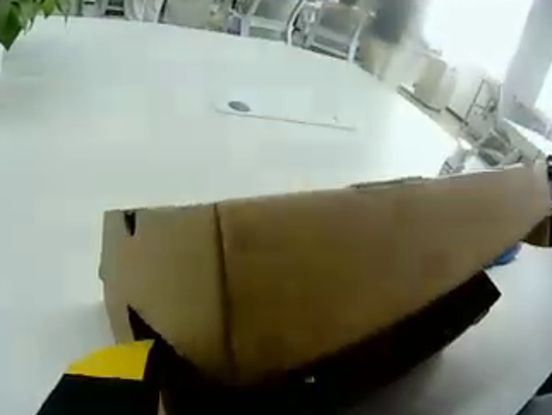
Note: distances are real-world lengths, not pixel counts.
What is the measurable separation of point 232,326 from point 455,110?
491.3 cm

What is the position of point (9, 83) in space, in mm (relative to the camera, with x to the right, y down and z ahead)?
(-419, -198, 437)

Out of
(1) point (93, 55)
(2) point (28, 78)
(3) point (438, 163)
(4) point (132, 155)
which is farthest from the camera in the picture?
(3) point (438, 163)

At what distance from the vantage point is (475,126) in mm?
3943

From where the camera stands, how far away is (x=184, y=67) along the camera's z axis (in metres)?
0.690

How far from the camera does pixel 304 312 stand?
82 millimetres

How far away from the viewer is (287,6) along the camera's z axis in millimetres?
2504

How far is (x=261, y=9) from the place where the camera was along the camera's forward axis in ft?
8.095

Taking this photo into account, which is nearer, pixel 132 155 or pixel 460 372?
pixel 460 372

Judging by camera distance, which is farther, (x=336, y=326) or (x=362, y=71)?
(x=362, y=71)

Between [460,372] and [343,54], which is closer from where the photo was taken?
[460,372]

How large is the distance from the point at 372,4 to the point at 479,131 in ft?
7.020

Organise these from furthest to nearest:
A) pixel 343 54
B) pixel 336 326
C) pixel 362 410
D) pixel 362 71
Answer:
pixel 343 54 → pixel 362 71 → pixel 362 410 → pixel 336 326

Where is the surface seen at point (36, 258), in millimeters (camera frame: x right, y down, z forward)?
(-193, 46, 248)

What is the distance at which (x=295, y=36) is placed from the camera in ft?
10.003

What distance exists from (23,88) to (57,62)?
5.53 inches

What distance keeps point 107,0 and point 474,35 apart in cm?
427.3

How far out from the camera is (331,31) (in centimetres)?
291.7

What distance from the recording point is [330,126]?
2.210ft

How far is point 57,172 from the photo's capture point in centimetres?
33.3

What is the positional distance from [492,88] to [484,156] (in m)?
2.079

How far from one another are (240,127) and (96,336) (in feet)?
1.301

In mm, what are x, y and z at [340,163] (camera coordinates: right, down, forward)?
(103, -66, 562)
